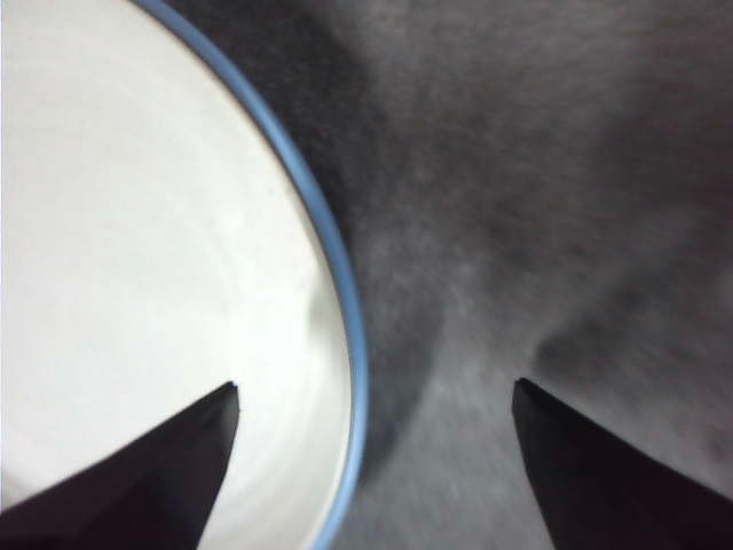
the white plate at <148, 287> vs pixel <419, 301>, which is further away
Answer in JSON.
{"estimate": "white plate at <148, 287>"}
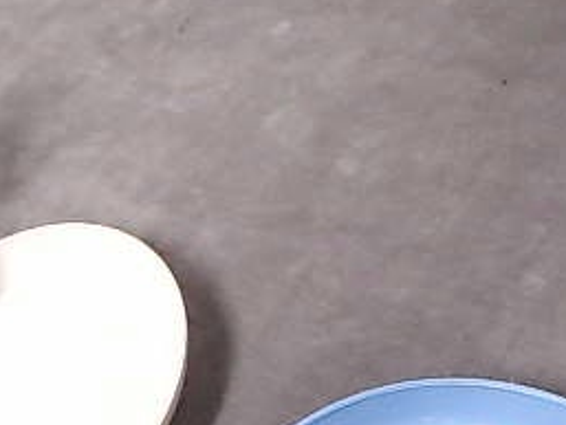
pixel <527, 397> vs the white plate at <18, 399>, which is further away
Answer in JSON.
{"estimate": "white plate at <18, 399>"}
